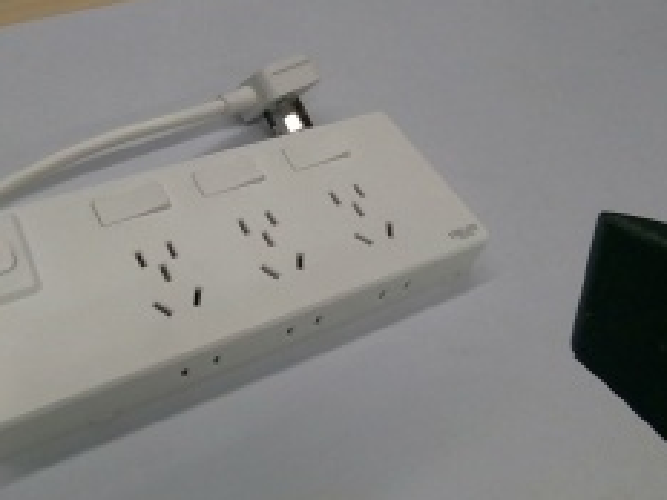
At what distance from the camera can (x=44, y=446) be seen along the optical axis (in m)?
0.203

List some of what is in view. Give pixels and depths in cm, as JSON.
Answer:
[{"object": "strip", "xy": [248, 265], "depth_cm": 23.8}]

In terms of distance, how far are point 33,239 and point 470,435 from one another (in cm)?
18.0

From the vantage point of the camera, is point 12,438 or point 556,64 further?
point 556,64

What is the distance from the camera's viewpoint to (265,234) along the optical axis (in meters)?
0.249

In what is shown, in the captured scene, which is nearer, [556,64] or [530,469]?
[530,469]

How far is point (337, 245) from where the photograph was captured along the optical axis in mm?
254

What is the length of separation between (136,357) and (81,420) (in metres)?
0.030

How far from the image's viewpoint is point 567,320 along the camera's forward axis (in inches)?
11.50

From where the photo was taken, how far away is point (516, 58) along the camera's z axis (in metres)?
0.411

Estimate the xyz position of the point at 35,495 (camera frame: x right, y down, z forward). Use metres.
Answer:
(-0.098, 0.081, 0.194)

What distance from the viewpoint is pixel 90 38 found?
1.100ft

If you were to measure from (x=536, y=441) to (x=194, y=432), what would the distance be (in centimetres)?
13.0

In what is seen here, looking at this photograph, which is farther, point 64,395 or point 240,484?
point 240,484

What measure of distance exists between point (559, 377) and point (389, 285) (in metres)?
0.080

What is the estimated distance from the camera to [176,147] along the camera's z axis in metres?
0.299

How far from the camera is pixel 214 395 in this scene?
0.755 feet

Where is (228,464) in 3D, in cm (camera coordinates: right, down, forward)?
(-3.7, 7.5, 21.7)
